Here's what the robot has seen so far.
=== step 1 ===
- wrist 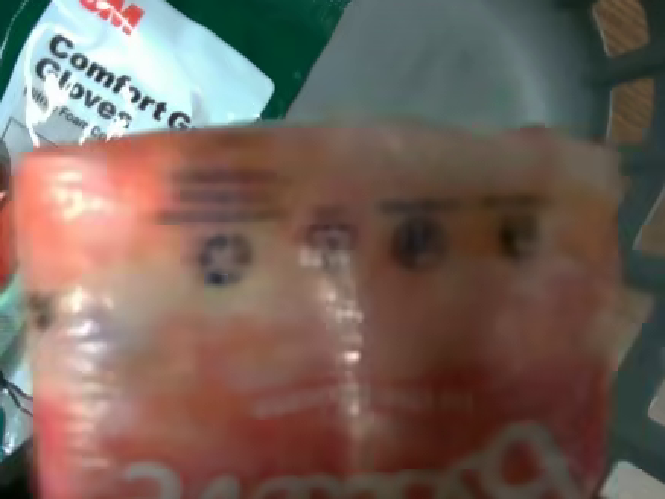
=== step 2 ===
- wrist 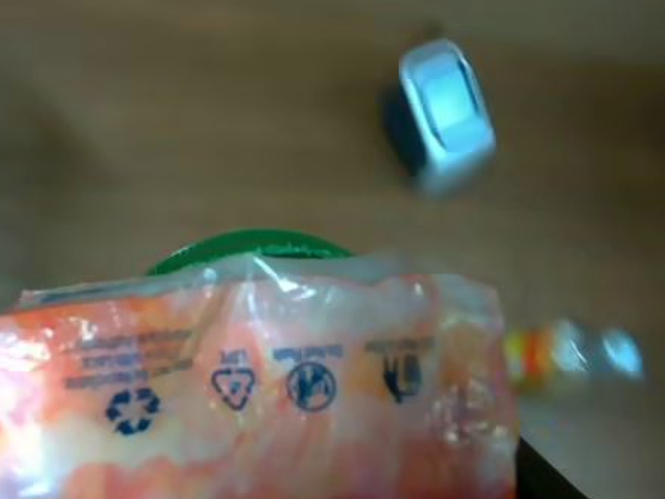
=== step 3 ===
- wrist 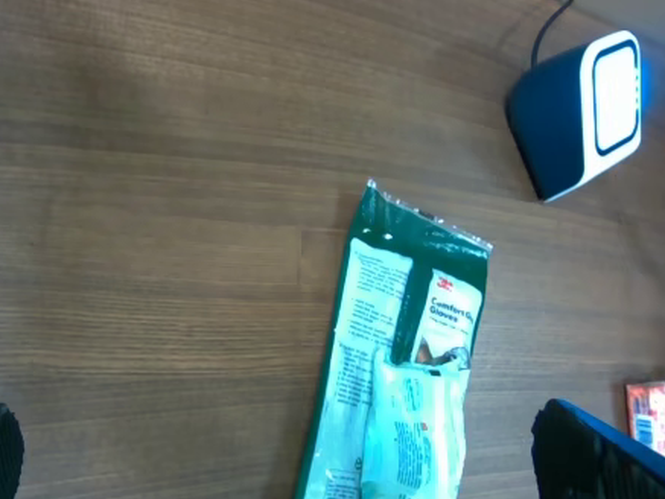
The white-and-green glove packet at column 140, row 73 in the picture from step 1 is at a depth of 12.6 centimetres.
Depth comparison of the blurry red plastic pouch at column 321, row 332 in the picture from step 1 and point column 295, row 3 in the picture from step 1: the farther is point column 295, row 3 in the picture from step 1.
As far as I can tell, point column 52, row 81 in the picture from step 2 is 48.2 centimetres from the camera.
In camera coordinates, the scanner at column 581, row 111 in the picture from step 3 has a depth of 41.7 centimetres.
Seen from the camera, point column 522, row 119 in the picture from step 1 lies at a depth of 16.4 centimetres.
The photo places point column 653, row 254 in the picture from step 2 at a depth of 66.7 centimetres.
